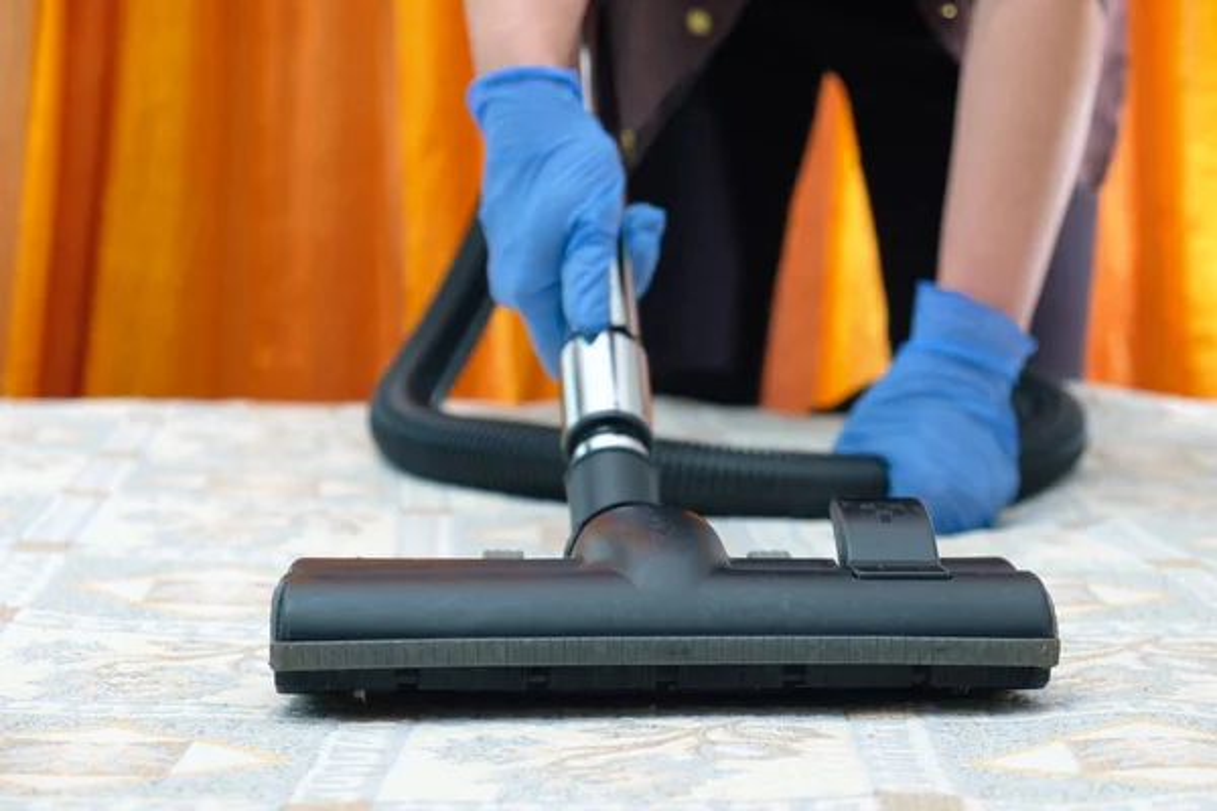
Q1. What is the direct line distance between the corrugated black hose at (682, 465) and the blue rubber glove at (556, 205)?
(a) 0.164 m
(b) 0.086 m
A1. (a)

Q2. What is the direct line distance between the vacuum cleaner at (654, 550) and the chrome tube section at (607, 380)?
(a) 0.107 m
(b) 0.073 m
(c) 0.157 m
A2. (c)

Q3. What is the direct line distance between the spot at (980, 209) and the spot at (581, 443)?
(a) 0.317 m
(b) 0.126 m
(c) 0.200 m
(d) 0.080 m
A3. (a)

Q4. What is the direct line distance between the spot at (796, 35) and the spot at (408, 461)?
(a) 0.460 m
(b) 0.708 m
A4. (a)

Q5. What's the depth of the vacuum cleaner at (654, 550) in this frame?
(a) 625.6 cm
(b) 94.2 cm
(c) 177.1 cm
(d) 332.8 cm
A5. (b)

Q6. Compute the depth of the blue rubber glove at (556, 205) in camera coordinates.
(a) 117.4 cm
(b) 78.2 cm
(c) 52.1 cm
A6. (a)

